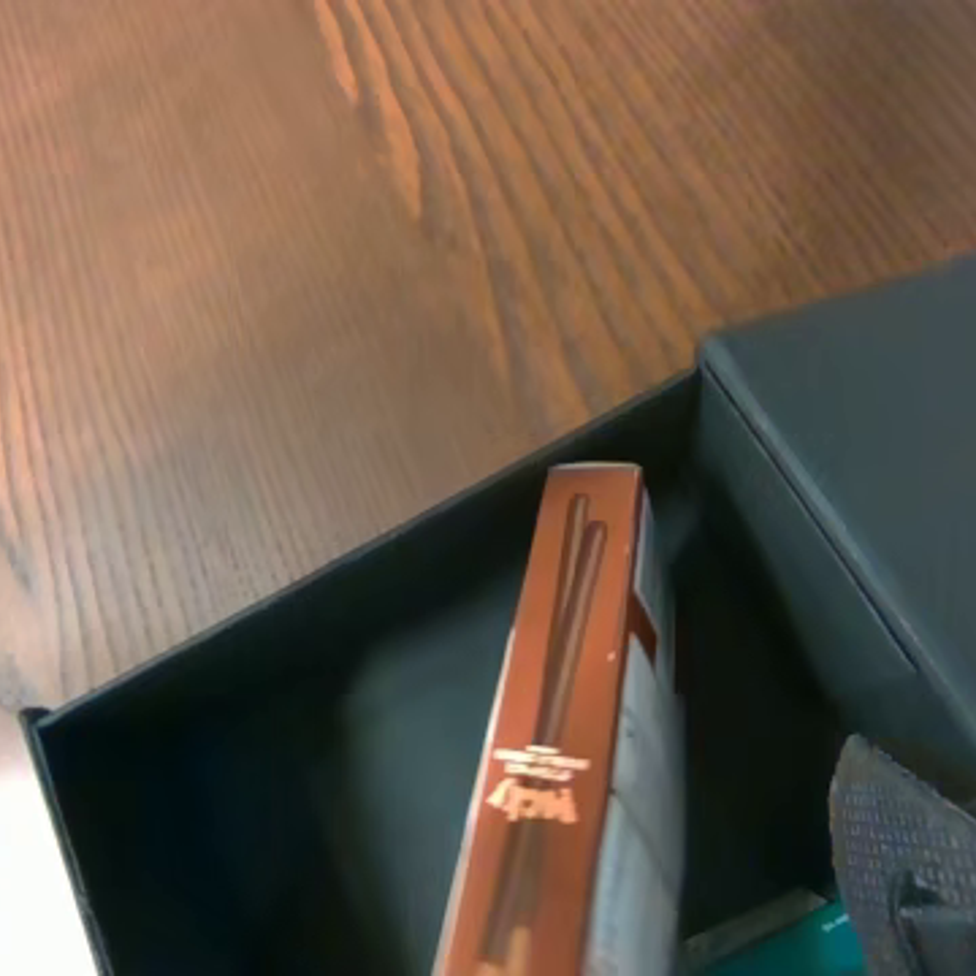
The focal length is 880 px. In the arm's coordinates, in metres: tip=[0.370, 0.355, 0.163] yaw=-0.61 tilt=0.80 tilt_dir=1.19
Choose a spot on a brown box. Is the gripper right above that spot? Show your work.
Brown box: at (573, 841)
Going straight down, the gripper lands at: (467, 804)
Offset right in the picture: about 0.017 m
Offset up in the picture: about -0.005 m
Picture right, in the arm's axes = (cos(yaw), sin(yaw)) = (cos(-0.61), sin(-0.61)) = (0.820, -0.573)
Picture up, in the arm's axes = (-sin(yaw), cos(yaw)) = (0.573, 0.820)
Move = offset right * picture right + offset up * picture up = 0.017 * (0.820, -0.573) + (-0.005) * (0.573, 0.820) = (0.011, -0.014) m
Goal = tip + move = (0.370, 0.355) + (0.011, -0.014) = (0.381, 0.341) m
Distance to move = sqrt(0.011^2 + (-0.014)^2) = 0.018 m
Lined up (within 0.02 m)? 0.018 < 0.02, so yes
